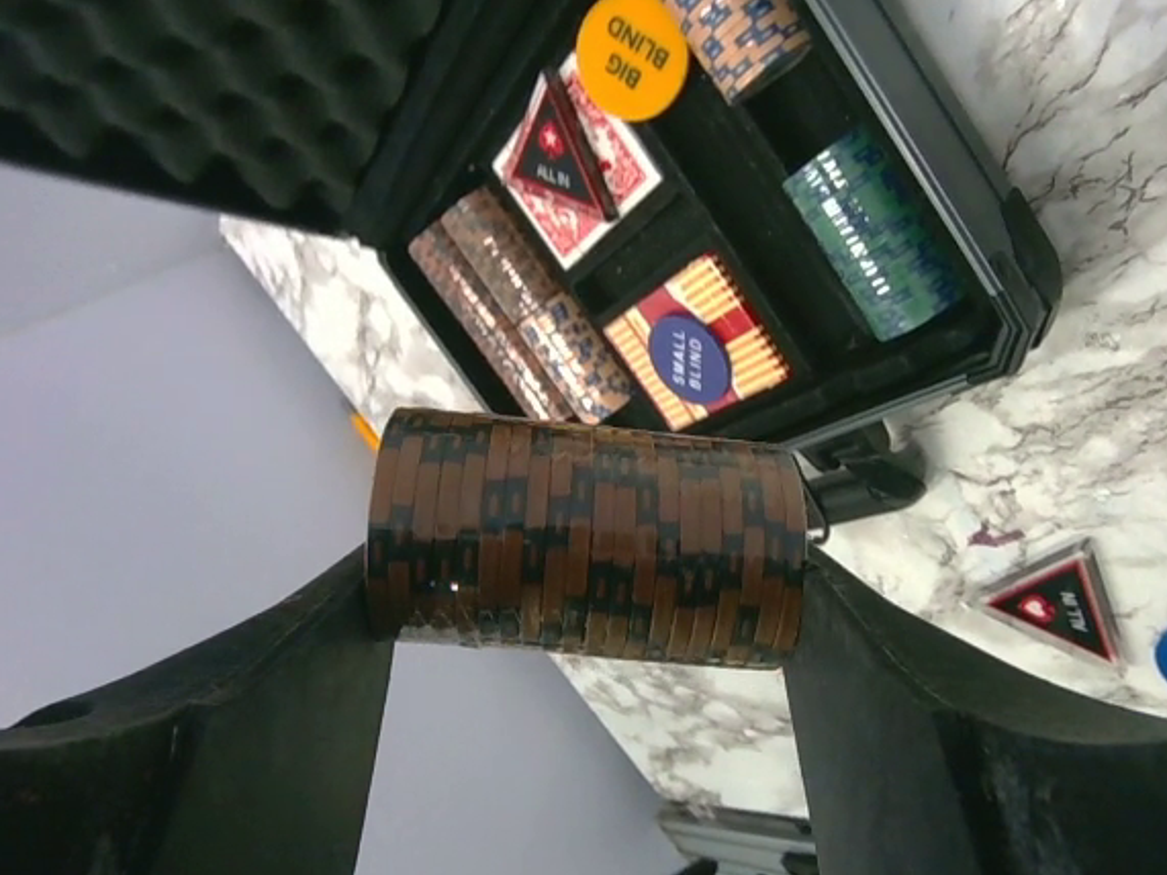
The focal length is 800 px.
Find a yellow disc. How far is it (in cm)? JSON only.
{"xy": [632, 52], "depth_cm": 31.9}
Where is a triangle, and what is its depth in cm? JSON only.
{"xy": [554, 164], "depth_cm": 36.7}
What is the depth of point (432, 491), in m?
0.12
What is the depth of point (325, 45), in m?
0.35
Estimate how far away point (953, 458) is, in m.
0.36
